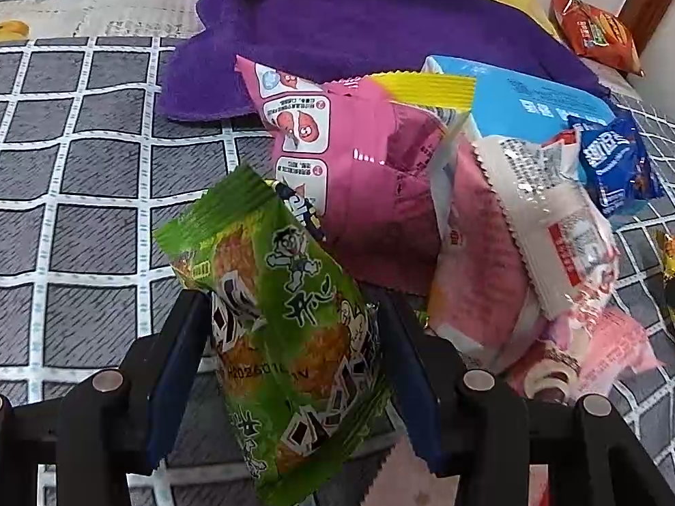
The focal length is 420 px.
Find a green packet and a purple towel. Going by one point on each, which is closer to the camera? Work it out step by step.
Green packet: pixel (293, 324), depth ~ 9.4 cm
Purple towel: pixel (319, 20), depth ~ 32.5 cm
Depths: 9.4 < 32.5
Answer: green packet
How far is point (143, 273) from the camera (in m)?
0.154
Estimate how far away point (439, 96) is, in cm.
16.4
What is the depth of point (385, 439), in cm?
12.4
